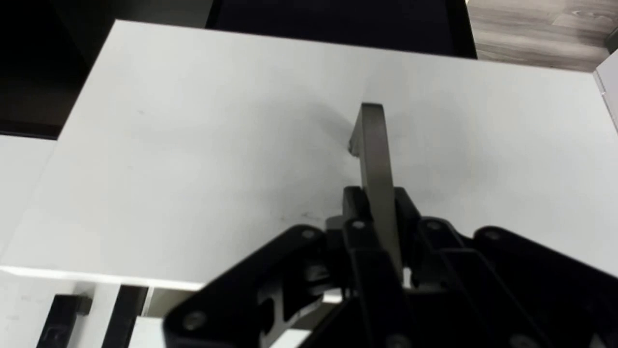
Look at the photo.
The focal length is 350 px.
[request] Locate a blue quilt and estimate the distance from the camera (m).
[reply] This photo doesn't show any blue quilt.
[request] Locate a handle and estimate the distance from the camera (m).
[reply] <375, 140>, 0.170 m
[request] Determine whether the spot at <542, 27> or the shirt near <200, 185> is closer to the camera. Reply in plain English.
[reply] I can't spot any shirt.
